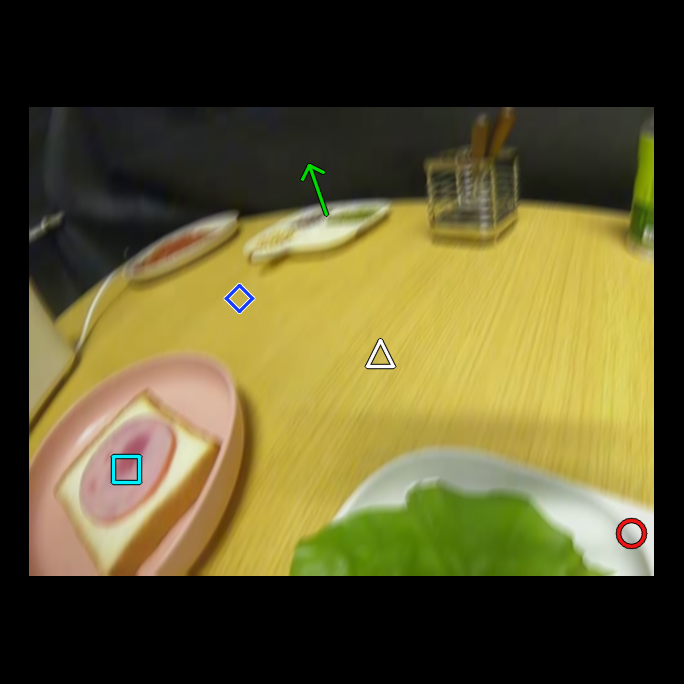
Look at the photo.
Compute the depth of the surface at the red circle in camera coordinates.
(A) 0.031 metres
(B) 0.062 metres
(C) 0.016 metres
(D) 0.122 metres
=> (D)
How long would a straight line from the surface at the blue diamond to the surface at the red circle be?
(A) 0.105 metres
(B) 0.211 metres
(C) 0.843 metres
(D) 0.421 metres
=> (D)
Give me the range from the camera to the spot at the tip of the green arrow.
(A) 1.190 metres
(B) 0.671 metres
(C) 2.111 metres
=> (B)
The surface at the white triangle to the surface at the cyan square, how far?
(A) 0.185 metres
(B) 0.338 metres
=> (A)
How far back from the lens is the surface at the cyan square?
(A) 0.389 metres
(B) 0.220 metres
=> (B)
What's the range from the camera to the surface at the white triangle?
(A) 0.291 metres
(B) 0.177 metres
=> (A)
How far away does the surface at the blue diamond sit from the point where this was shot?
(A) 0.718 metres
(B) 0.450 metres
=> (B)
